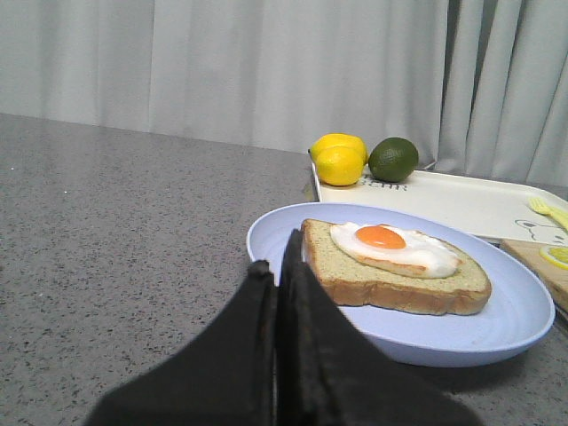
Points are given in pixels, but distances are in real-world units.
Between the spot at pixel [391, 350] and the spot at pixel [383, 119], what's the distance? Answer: 23.7 inches.
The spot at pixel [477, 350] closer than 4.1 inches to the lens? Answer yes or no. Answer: No.
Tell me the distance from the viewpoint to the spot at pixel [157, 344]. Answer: 10.0 inches.
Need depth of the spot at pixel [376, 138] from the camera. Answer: 31.6 inches.
